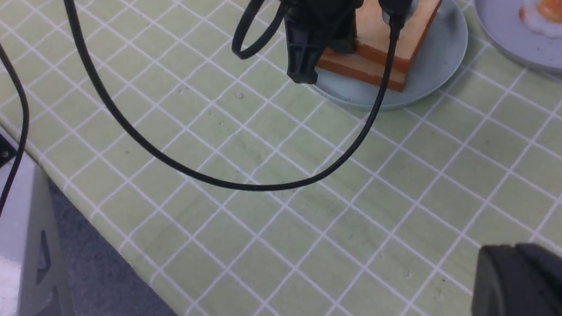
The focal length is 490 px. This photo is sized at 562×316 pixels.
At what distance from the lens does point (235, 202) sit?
1.574 feet

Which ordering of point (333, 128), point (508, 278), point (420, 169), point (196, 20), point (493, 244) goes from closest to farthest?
point (508, 278) < point (493, 244) < point (420, 169) < point (333, 128) < point (196, 20)

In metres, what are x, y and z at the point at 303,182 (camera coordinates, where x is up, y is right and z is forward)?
(-0.024, 0.021, 0.471)

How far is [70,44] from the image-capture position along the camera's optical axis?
24.42 inches

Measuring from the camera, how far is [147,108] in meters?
0.553

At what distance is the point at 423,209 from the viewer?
1.453ft

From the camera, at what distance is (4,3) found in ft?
2.222

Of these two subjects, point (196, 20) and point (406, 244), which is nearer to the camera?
point (406, 244)

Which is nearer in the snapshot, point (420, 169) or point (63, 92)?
point (420, 169)

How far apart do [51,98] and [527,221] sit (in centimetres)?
52.0

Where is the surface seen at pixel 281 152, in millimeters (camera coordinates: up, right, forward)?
(5, 1, 497)

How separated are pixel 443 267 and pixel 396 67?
19.9 cm

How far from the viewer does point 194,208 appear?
48.4 cm

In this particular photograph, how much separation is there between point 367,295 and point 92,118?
1.160 ft

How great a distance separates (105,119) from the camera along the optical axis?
55.5 centimetres

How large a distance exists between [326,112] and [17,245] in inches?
12.95

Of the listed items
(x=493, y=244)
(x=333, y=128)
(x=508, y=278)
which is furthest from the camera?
(x=333, y=128)

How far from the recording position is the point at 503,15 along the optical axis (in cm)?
52.7

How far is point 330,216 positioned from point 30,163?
32.0 centimetres

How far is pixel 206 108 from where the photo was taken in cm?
54.0

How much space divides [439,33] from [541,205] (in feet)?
0.705

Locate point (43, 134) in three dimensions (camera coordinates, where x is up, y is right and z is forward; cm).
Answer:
(2.6, -25.9, 55.9)

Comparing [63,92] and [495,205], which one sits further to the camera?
[63,92]
